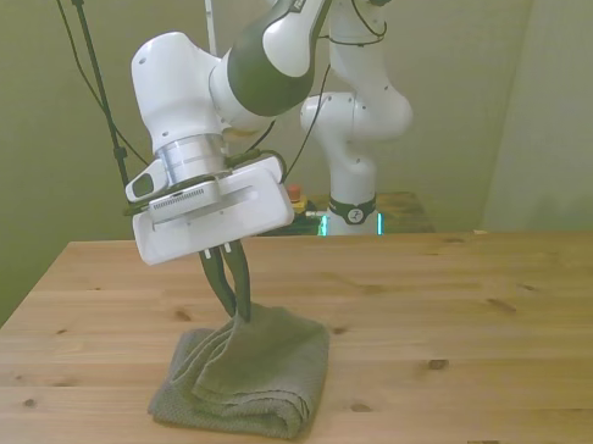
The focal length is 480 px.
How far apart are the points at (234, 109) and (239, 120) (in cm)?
1.8
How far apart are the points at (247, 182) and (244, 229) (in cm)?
5.5
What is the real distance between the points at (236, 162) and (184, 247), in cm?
12.0
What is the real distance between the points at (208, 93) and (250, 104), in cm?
6.5
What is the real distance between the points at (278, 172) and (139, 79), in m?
0.190
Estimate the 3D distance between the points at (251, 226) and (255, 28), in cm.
21.3
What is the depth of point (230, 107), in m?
0.568
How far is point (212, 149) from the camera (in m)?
0.554
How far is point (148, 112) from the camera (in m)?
0.549
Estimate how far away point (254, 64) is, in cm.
50.7
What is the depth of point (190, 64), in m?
0.552
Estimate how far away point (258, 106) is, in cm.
53.7
